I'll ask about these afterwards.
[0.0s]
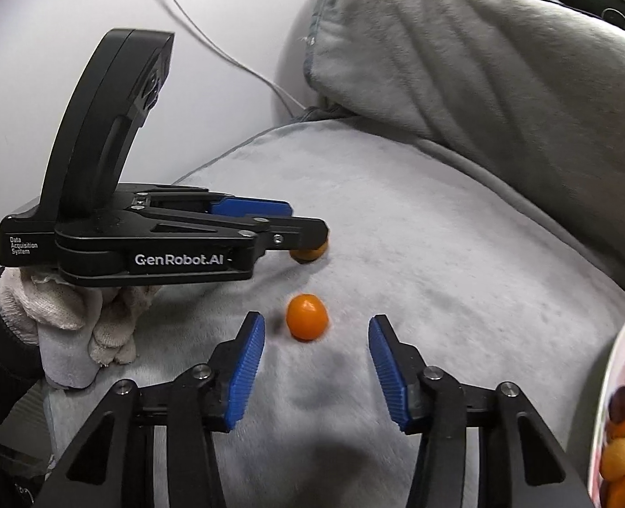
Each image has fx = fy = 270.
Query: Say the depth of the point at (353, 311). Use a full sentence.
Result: Measured from the camera, the point at (353, 311) is 15.8 centimeters away.
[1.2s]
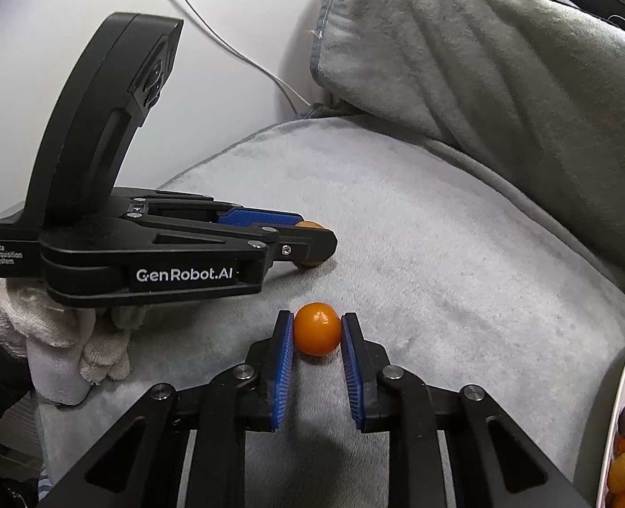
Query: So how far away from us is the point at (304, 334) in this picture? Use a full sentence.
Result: The point at (304, 334) sits 11.8 centimeters from the camera.
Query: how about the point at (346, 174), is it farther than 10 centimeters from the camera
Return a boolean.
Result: True
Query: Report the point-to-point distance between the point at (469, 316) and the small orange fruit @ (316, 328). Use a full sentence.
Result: The vector from the point at (469, 316) to the small orange fruit @ (316, 328) has a length of 9.1 centimeters.
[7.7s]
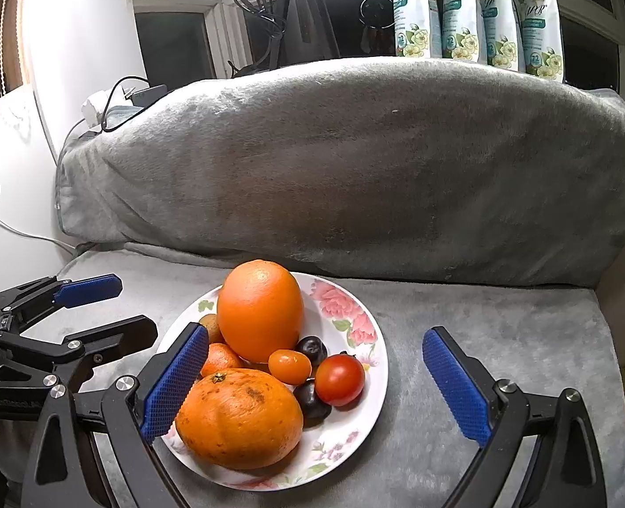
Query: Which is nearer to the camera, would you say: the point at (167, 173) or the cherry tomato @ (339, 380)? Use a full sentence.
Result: When the point at (167, 173) and the cherry tomato @ (339, 380) are compared by distance to the camera, the closer is the cherry tomato @ (339, 380).
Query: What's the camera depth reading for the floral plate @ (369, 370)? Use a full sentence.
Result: In this image, the depth of the floral plate @ (369, 370) is roughly 16.3 centimeters.
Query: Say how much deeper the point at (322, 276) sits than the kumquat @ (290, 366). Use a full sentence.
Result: From the viewpoint, the point at (322, 276) is farther than the kumquat @ (290, 366) by approximately 11.2 centimeters.
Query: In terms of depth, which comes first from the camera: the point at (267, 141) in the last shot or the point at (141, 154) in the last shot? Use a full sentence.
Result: Out of the point at (267, 141) in the last shot and the point at (141, 154) in the last shot, closest to the camera is the point at (267, 141) in the last shot.
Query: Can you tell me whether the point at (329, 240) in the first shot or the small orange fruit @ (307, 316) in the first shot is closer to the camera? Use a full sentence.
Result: Between the point at (329, 240) in the first shot and the small orange fruit @ (307, 316) in the first shot, the lens is nearest to the small orange fruit @ (307, 316) in the first shot.
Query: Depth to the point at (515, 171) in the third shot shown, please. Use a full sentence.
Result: The scene depth at the point at (515, 171) in the third shot shown is 15.4 centimeters.
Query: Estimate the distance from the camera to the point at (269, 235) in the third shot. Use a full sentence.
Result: The picture puts the point at (269, 235) in the third shot at a depth of 25.4 centimeters.
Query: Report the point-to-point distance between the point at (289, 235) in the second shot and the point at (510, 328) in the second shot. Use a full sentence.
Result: In the real scene, the point at (289, 235) in the second shot and the point at (510, 328) in the second shot are separated by 14.1 centimeters, point to point.
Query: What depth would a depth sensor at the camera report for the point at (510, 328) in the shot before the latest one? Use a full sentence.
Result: The point at (510, 328) in the shot before the latest one sits 12.6 centimeters from the camera.
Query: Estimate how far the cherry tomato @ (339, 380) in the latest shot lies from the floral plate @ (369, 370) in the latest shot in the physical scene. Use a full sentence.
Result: The floral plate @ (369, 370) in the latest shot and the cherry tomato @ (339, 380) in the latest shot are 2.9 centimeters apart.
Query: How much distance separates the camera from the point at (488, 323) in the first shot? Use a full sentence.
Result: The point at (488, 323) in the first shot is at a depth of 13.6 centimeters.
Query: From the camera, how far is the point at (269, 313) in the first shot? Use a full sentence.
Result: The camera sees the point at (269, 313) in the first shot at a depth of 16.5 centimeters.
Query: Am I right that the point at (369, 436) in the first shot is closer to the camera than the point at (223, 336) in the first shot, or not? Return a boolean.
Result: True
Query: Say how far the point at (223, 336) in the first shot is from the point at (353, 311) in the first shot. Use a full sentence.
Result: Measured point to point, the point at (223, 336) in the first shot and the point at (353, 311) in the first shot are 8.0 centimeters apart.
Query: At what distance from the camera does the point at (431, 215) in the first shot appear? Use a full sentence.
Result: The camera sees the point at (431, 215) in the first shot at a depth of 20.1 centimeters.
